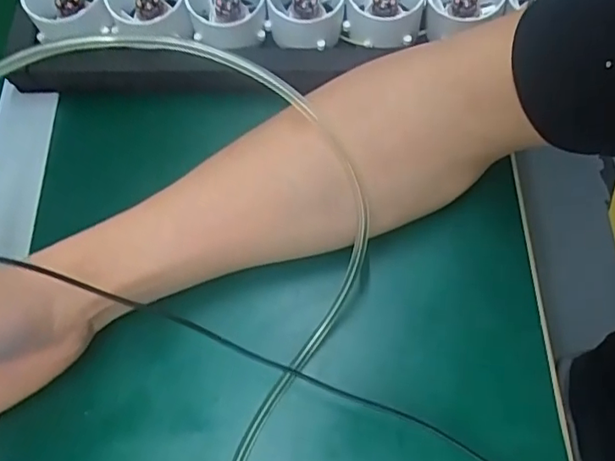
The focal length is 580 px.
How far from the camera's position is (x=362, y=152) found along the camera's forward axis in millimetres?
296

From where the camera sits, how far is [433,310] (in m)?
0.329

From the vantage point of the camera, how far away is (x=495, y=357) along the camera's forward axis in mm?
315

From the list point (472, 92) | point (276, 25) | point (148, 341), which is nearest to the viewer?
point (472, 92)

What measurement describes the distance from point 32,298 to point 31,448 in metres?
0.095

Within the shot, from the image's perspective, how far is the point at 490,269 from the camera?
1.115 ft

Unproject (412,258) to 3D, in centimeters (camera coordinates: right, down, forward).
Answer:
(6.1, 1.6, 33.6)

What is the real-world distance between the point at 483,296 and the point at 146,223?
19.2cm

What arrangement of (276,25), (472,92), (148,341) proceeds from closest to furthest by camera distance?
(472,92), (148,341), (276,25)

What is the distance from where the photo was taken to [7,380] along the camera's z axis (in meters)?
0.296

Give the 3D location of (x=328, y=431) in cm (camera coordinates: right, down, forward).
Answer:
(1.1, 10.2, 29.7)

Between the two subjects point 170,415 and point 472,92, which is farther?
point 170,415

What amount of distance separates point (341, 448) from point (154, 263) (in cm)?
13.4

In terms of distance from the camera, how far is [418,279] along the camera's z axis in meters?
0.335

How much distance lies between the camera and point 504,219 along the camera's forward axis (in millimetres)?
342

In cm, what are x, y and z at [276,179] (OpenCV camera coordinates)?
(-1.5, -2.6, 29.3)

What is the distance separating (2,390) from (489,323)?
0.259m

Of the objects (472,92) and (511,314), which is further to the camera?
(511,314)

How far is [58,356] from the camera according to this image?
29.9 cm

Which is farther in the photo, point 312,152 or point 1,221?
point 1,221

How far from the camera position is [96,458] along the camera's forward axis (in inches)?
12.53
